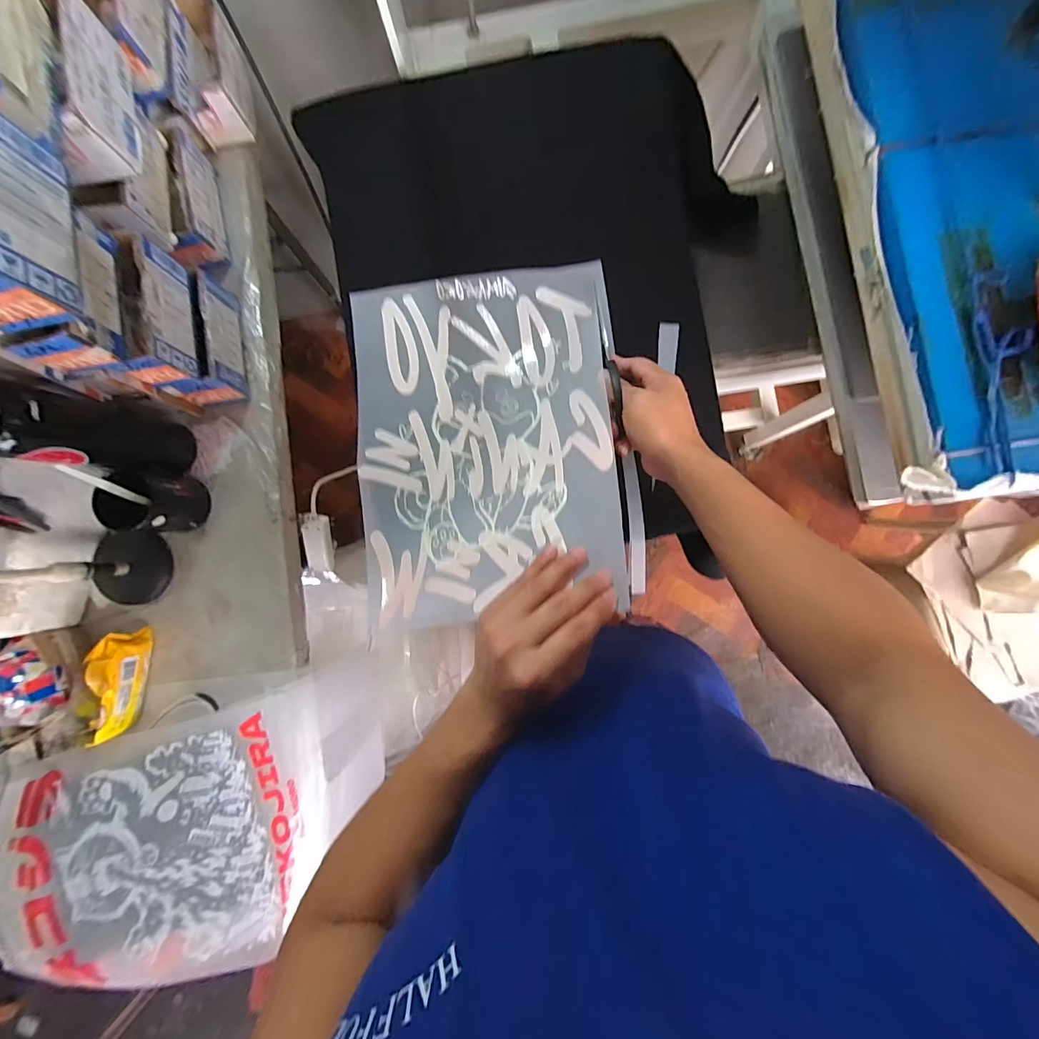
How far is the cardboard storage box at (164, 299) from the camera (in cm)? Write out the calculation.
Opposite edges: (149, 241), (165, 364)
Real size ≈ 14.8 cm
Size in pixels = √((165 − 149)² + (364 − 241)²) = 124 px
Focal length ≈ 440 px
Distance from the camera = focal length × real size / size in pixels = 440 × 14.8 / 124 = 52.5 cm
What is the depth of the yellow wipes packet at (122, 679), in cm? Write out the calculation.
Opposite edges: (111, 632), (111, 740)
Real size ≈ 14.9 cm
Size in pixels = 740 − 632 = 108 px
Distance from the camera = focal length × real size / size in pixels = 440 × 14.9 / 108 = 60.7 cm
